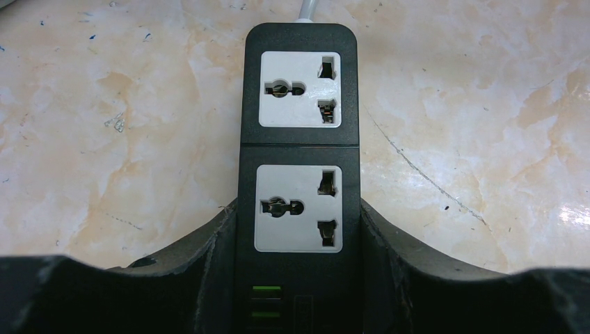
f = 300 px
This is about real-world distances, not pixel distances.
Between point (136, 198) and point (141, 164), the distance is 2 cm.
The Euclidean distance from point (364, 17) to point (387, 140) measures 8 cm.
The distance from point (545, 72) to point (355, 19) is 11 cm.
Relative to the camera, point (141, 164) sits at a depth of 16 cm.
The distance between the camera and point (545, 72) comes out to 17 cm.
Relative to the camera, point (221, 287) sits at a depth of 10 cm.
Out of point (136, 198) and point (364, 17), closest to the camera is point (136, 198).
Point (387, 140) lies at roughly 16 cm from the camera.
